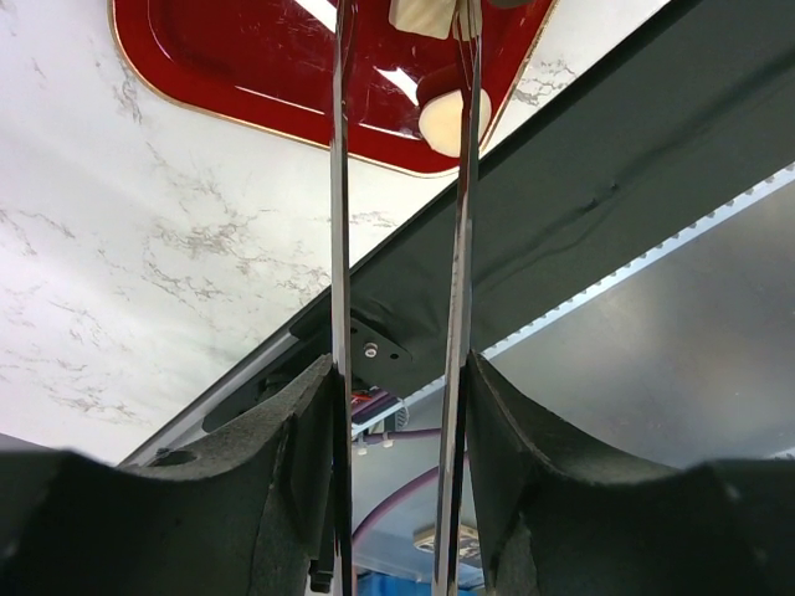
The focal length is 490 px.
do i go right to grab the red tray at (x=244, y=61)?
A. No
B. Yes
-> A
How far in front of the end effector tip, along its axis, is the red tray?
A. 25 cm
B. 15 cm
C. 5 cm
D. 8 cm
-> B
